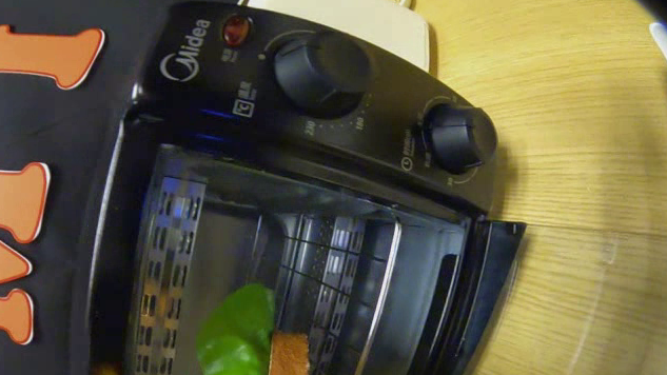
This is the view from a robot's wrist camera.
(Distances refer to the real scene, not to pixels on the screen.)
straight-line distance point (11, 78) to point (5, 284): 17 in.
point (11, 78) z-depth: 15 in.
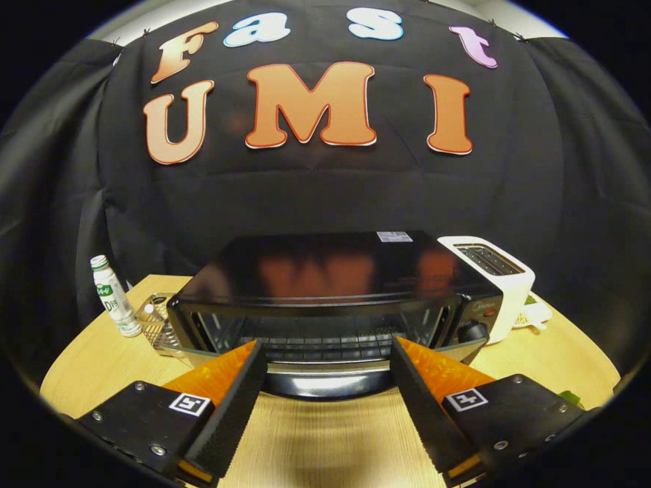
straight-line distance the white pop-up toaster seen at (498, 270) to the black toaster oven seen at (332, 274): 10 in.
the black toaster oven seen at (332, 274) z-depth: 9 in.
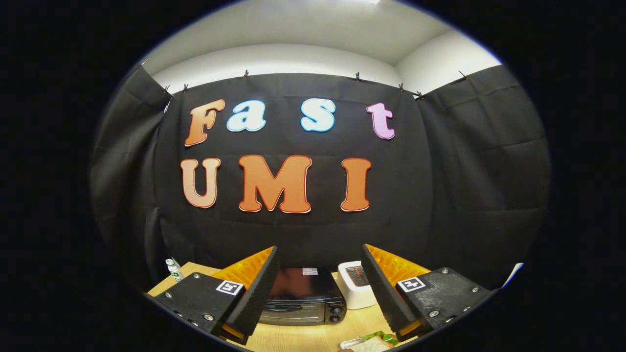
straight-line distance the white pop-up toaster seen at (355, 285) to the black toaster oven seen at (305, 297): 7 in.
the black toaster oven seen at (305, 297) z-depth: 11 in.
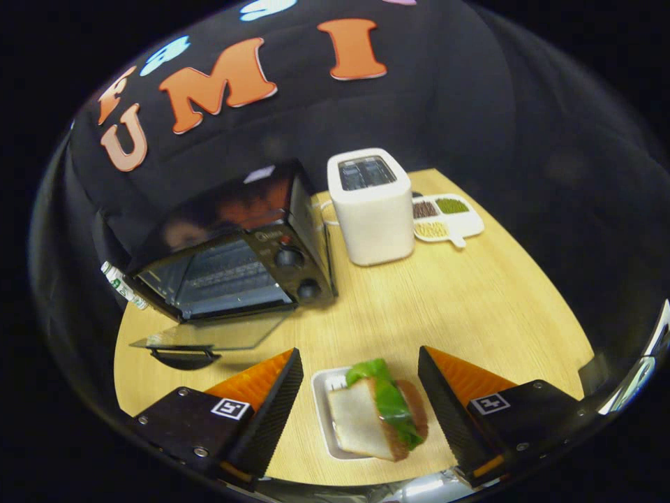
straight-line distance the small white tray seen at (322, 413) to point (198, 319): 12 in.
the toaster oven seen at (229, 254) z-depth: 17 in.
